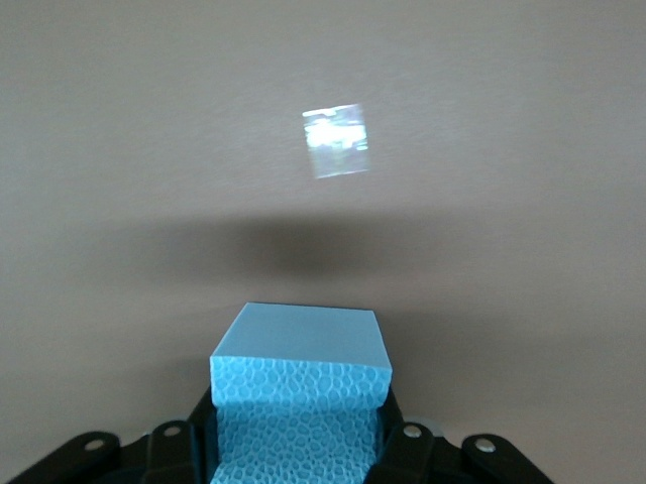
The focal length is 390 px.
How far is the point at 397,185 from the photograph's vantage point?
6.80 inches

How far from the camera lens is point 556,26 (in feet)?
0.539

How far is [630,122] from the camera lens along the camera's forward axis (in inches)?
6.75

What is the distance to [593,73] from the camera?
0.550 feet

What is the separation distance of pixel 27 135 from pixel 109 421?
135mm

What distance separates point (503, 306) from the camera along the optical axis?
0.183m

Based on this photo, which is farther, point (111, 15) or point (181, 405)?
point (181, 405)

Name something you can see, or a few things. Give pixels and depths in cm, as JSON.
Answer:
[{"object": "blue block", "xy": [300, 388], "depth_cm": 13.0}]

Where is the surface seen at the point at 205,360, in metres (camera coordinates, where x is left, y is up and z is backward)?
(0.057, -0.054, -0.183)

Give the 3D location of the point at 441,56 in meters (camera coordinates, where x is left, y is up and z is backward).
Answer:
(-0.049, 0.080, -0.165)

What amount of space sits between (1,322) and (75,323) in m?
0.033

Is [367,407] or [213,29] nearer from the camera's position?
[367,407]

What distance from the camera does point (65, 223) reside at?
0.171 meters

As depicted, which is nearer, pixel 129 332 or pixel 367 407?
pixel 367 407

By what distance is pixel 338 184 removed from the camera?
172 mm

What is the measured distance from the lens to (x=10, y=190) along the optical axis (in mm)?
168

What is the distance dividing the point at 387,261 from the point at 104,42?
0.495 feet
